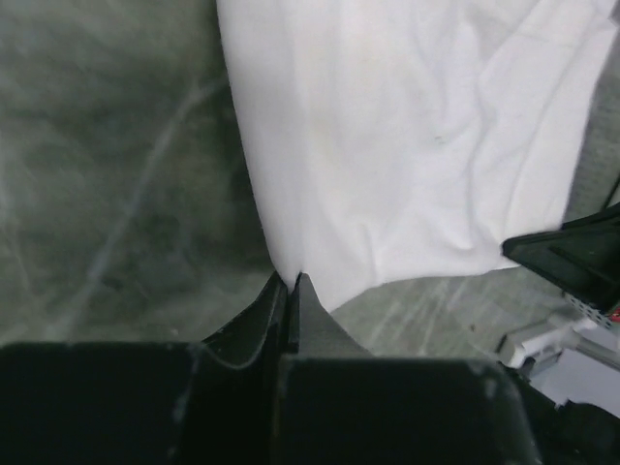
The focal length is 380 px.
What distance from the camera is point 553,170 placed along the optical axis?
0.308 metres

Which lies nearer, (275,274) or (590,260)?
(275,274)

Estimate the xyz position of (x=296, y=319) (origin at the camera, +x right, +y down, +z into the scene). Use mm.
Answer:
(-3, 21, 96)

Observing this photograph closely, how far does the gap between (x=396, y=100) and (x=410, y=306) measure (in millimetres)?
166

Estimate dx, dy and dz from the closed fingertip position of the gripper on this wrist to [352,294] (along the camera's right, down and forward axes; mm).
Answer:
(31, 17, 69)

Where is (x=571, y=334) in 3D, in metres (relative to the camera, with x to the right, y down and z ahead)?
(0.395, 0.150, 0.564)

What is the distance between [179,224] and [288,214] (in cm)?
4.5

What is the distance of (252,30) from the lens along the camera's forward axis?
5.27 inches

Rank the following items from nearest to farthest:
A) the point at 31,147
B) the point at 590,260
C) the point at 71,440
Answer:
the point at 71,440 → the point at 31,147 → the point at 590,260

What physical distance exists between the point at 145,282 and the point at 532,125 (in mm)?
282

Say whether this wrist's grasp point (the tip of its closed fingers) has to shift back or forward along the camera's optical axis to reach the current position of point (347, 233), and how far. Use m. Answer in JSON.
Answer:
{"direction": "forward", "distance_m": 0.053}

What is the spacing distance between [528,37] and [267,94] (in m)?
0.194

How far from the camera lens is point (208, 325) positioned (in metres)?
0.183

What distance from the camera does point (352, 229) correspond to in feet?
0.669

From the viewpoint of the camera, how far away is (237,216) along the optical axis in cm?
16.8

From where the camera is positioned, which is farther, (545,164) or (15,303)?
(545,164)

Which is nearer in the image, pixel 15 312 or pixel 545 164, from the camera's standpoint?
pixel 15 312

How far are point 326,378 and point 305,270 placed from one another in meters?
0.149

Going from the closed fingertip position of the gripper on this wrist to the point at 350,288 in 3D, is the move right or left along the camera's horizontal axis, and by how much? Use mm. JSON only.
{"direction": "right", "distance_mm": 29}

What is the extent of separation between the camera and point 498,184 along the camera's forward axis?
281 mm

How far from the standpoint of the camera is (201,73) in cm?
13.4

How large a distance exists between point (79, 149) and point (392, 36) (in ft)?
0.460

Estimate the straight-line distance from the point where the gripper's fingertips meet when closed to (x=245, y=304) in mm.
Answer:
52

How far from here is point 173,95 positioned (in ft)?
0.432

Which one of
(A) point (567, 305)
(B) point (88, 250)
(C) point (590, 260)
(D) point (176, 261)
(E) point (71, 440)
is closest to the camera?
(E) point (71, 440)

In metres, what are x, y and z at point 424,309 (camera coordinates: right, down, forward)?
(0.096, 0.062, 0.313)

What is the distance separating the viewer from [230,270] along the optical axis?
6.97 inches
